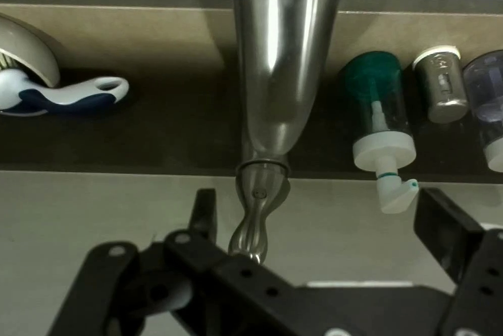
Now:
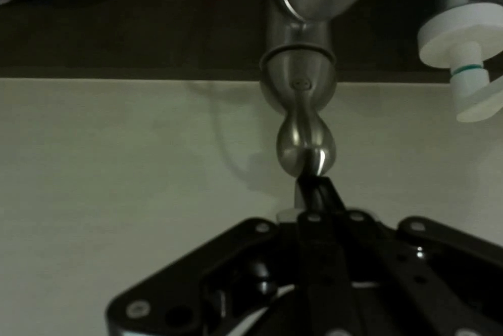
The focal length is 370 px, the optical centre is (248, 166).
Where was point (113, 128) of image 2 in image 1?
[117, 212]
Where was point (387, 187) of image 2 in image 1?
[342, 264]
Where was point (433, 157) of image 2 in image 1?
[376, 238]
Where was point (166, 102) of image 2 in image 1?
[163, 192]
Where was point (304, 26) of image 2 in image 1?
[265, 149]
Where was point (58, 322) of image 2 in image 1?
out of view
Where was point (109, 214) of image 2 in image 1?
hidden
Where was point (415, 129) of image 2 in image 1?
[361, 216]
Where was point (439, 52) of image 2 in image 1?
[367, 162]
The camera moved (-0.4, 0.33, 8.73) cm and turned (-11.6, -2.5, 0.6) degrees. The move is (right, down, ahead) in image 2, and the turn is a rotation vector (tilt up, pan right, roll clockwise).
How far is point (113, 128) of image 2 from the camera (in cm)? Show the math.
Same point in image 1: (117, 212)
Lens distortion: small
Corrected for the turn = (117, 212) rotated by (11.6, 2.5, -0.6) degrees = (136, 138)
Parallax in x = 136 - 113 = 23 px
Pixels from centre = 136 - 248 = -112 px
Depth = (focal length · move right - pixels from centre · move ahead) / parallax = (370 · (-0.4) - (-112) · 8.73) / 23 = (-148 - (-977.76)) / 23 = 829.76 / 23 = 36.1 cm
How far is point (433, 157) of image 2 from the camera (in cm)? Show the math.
Same point in image 1: (376, 238)
Lens distortion: small
Corrected for the turn = (376, 238) rotated by (11.6, 2.5, -0.6) degrees = (392, 161)
Parallax in x = 392 - 433 = -41 px
Pixels from centre = 392 - 248 = 144 px
Depth = (focal length · move right - pixels from centre · move ahead) / parallax = (370 · (-0.4) - 144 · 8.73) / (-41) = (-148 - 1257.12) / (-41) = -1405.12 / (-41) = 34.3 cm
